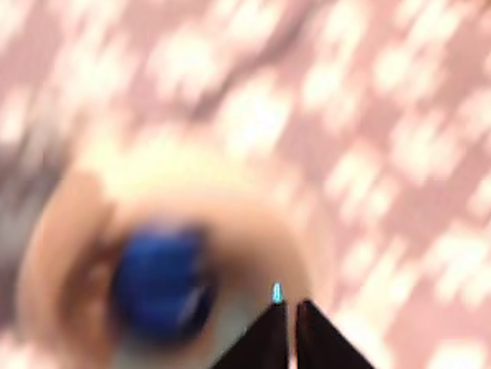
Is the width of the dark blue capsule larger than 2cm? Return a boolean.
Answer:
true
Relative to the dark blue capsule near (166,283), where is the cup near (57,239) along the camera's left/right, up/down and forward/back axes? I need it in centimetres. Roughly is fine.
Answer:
left: 3cm, up: 2cm, back: 3cm
